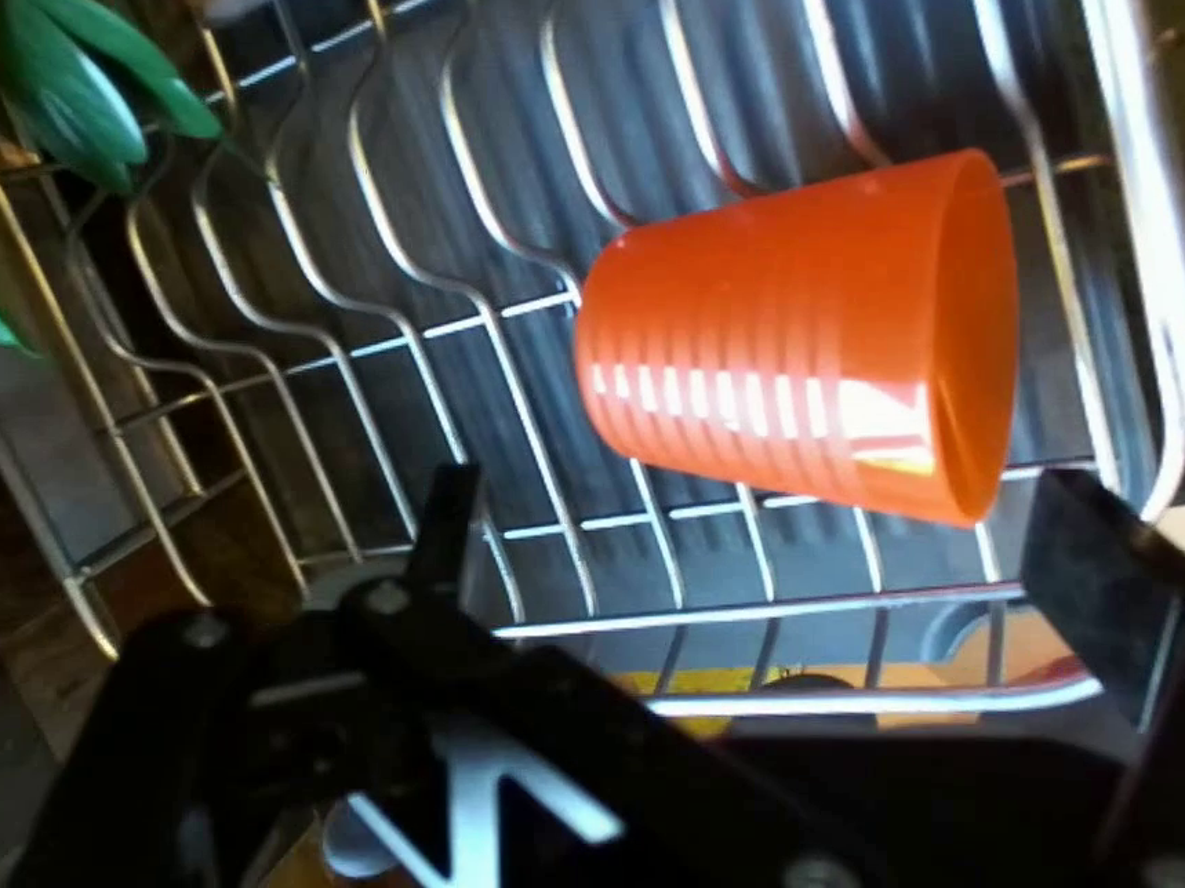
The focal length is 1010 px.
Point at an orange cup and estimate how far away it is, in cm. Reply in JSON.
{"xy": [777, 350], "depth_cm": 19.7}
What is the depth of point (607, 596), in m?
0.33
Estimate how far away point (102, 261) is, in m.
0.34
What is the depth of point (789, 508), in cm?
28.8
